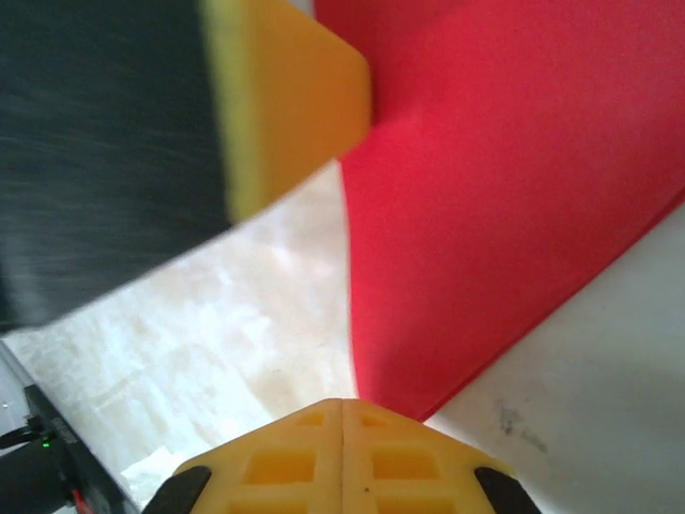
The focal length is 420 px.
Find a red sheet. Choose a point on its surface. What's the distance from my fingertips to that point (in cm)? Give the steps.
Where the fingertips would meet: at (345, 420), depth ≈ 9.3 cm
Red sheet: at (521, 155), depth ≈ 7.2 cm
Ahead = object depth - fingertip depth = 7.2 - 9.3 = -2.1 cm
Right of the fingertips ≈ 3.0 cm
Down from the fingertips ≈ -5.4 cm
Distance = sqrt(ahead^2 + right^2 + down^2) = sqrt((-2.1)^2 + 3.0^2 + (-5.4)^2) = 6.5 cm
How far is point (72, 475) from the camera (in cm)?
35.1
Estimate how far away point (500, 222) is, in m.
0.078
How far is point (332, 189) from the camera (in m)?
0.102
